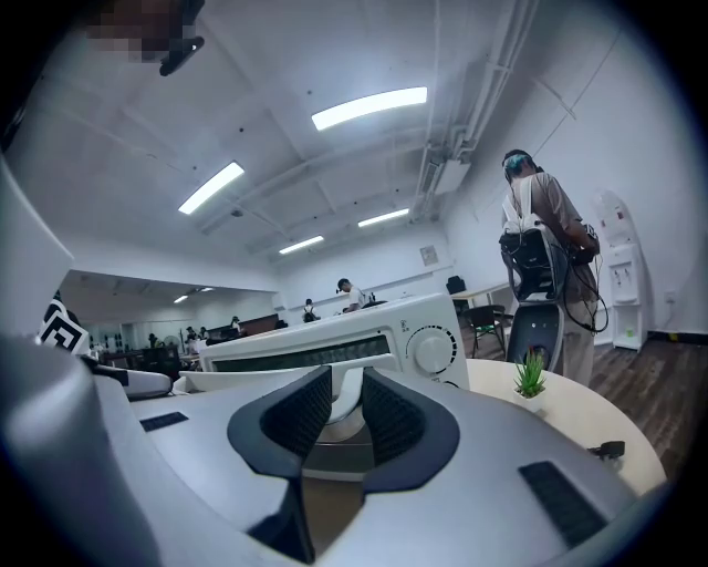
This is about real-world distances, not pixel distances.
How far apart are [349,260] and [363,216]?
4.495ft

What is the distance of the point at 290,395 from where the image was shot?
0.07 m

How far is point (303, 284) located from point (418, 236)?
3.78m

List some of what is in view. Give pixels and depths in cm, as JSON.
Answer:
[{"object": "handle", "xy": [345, 401], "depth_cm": 9.9}]

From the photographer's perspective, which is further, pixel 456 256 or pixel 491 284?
pixel 456 256

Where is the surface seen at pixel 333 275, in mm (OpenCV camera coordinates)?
(-504, -317, 5035)

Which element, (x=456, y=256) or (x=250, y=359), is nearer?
(x=250, y=359)

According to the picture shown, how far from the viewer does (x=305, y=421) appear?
7.4 centimetres

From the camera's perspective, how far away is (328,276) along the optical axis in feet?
16.61

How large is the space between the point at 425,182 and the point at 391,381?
380.1 centimetres

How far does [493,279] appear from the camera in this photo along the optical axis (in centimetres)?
276.7

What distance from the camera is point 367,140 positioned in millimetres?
2087

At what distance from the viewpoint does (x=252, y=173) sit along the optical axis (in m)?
2.25

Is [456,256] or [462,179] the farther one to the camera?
[456,256]

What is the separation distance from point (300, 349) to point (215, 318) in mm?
5551

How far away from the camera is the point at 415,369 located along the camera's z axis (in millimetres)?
161

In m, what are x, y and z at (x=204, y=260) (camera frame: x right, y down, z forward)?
(-3.227, -0.553, 3.013)

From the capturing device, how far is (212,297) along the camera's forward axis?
13.705 ft
